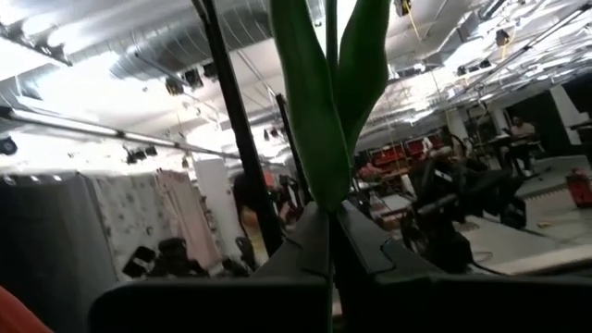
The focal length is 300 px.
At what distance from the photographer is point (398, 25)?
382.0 cm

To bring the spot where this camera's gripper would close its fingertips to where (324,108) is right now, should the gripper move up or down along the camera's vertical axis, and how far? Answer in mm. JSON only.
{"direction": "up", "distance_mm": 37}

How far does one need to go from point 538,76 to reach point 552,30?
25.18 inches

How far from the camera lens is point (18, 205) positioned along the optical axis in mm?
2099

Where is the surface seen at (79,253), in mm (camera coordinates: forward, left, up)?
(2291, 1653, -681)

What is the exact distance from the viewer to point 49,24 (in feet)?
6.930

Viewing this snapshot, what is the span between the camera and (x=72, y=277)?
2.208 meters

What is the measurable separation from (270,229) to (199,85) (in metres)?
3.495

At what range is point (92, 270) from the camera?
7.625 feet

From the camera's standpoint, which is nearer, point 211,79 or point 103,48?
point 103,48

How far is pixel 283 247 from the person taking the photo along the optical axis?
0.070 meters

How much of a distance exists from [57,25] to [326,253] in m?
2.871

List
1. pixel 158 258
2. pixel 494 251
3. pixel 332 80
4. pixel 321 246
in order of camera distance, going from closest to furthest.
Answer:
1. pixel 321 246
2. pixel 332 80
3. pixel 158 258
4. pixel 494 251

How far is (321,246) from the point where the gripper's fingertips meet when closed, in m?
0.039

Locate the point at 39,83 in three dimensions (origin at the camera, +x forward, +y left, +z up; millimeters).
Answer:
(2639, 2256, 720)

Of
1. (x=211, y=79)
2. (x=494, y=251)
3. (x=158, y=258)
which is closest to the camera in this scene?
(x=158, y=258)

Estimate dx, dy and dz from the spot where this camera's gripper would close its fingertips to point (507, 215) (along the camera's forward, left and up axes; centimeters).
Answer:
(39.4, -34.8, -6.6)

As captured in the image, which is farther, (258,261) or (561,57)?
(561,57)

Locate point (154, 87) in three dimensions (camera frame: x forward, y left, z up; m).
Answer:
(3.582, 1.677, 0.930)

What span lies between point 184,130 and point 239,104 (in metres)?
4.387

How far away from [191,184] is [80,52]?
1871 mm

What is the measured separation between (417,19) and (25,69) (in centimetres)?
410.4

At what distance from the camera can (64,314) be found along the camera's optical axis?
2.096 m

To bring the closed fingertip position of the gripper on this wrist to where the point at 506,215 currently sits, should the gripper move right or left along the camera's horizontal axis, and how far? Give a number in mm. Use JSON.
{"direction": "right", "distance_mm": 349}

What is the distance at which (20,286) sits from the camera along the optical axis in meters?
1.970

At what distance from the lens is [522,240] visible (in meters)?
3.034

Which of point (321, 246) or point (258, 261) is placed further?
point (258, 261)
